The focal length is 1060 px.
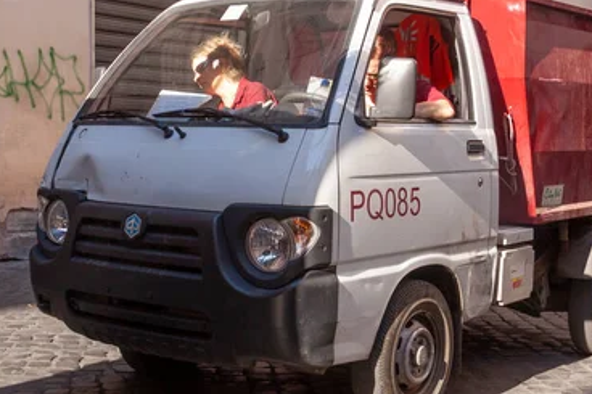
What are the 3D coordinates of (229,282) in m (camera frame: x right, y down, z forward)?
(-0.25, 0.32, 4.00)

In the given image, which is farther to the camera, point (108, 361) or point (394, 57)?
point (108, 361)

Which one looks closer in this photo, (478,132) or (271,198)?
(271,198)

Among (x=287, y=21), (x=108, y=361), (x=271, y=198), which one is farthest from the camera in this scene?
(x=108, y=361)

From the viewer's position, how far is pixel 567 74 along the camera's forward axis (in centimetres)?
563

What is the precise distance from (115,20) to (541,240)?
629cm

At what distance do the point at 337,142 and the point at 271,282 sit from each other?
61cm

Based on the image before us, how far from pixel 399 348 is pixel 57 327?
9.71 ft

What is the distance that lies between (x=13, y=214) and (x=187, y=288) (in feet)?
19.3

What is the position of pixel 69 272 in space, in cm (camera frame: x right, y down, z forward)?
(-95, 32, 445)

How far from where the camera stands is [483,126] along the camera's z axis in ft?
16.6

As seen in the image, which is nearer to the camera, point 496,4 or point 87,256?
point 87,256

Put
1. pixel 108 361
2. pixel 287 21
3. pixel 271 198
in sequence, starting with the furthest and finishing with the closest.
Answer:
pixel 108 361 > pixel 287 21 > pixel 271 198

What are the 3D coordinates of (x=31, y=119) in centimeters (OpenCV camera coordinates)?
(-245, -71, 978)

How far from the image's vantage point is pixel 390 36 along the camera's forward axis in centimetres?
472

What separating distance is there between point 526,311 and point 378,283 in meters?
2.20

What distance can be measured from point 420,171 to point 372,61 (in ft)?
1.68

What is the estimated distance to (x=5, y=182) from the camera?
375 inches

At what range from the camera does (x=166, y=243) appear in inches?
165

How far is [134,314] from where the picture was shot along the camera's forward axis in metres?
4.32

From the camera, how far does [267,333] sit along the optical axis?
3957mm

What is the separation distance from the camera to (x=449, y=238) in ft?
15.5

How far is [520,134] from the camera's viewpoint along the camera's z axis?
208 inches
